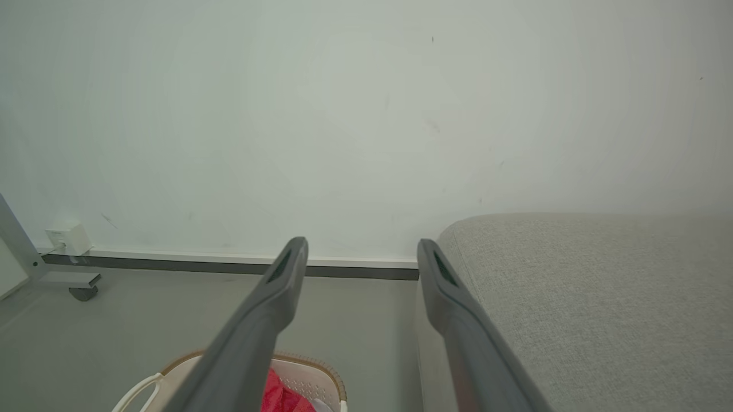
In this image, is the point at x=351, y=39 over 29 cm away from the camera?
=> yes
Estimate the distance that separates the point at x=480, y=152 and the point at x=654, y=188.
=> approximately 43.0 cm
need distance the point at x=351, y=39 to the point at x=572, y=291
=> approximately 55.0 cm
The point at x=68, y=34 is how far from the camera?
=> approximately 54.7 cm
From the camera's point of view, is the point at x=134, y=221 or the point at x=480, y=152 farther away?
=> the point at x=134, y=221
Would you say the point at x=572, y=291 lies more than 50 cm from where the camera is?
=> no
